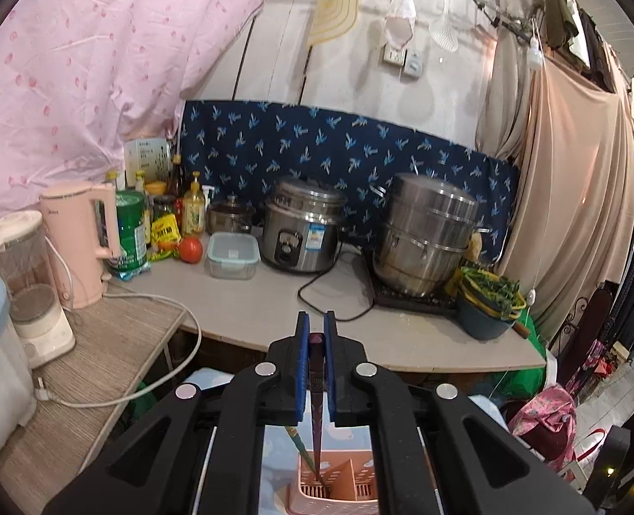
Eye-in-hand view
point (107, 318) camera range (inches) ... 15.3
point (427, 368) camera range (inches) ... 20.6
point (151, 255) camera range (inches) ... 26.3
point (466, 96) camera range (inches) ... 34.4
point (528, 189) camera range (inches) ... 30.5
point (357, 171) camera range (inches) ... 36.5
